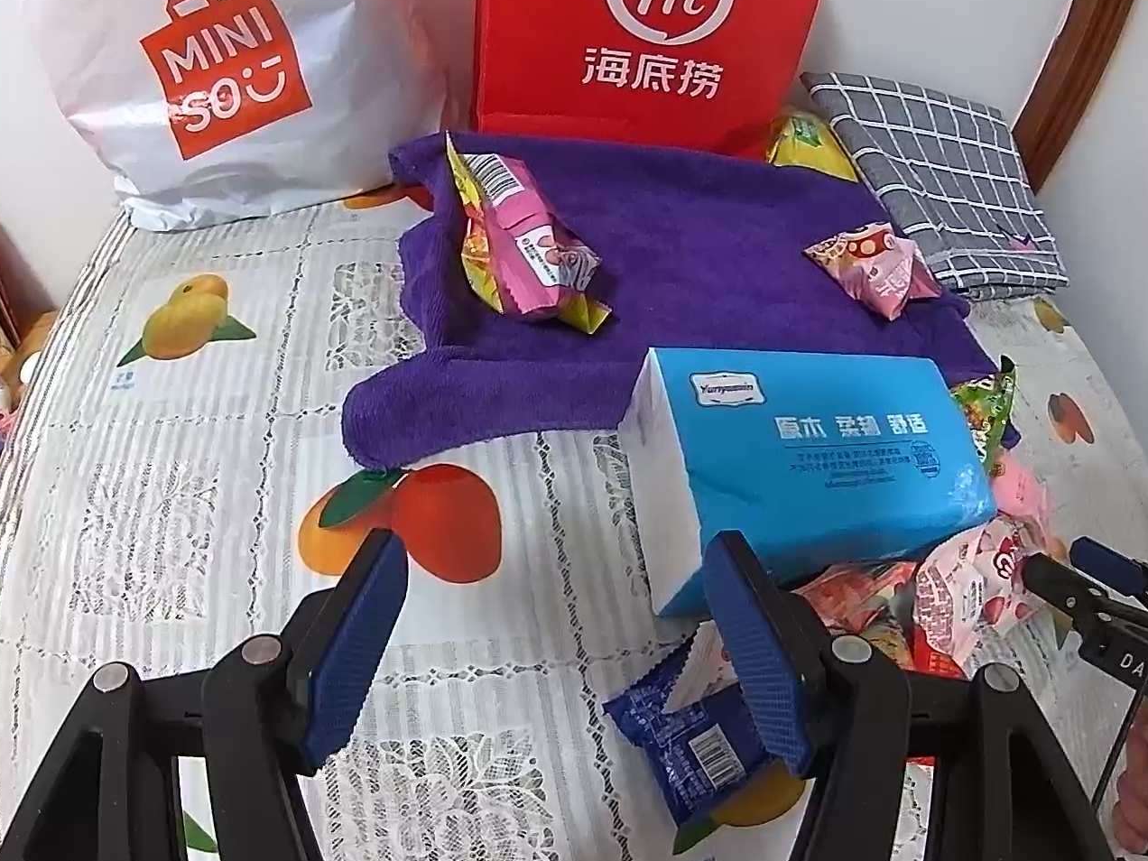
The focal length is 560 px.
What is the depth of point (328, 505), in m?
0.21
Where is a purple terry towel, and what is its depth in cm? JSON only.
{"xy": [683, 256], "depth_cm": 33.3}
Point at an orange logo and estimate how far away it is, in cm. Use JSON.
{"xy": [203, 32], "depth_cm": 20.8}
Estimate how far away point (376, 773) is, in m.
0.15
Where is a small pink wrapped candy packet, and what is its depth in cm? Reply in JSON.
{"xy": [877, 262], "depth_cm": 30.5}
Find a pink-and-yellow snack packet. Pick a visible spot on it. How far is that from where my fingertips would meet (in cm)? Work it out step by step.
Where the fingertips would meet: pixel (553, 541), depth ≈ 13.1 cm
Pink-and-yellow snack packet: pixel (528, 248), depth ≈ 22.2 cm
Ahead = object depth − fingertip depth = 22.2 − 13.1 = 9.1 cm
Right of the fingertips ≈ -1.0 cm
Down from the fingertips ≈ -9.6 cm
Distance = √(ahead² + right² + down²) = √(9.1² + (-1.0)² + (-9.6)²) = 13.3 cm
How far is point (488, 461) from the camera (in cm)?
23.4
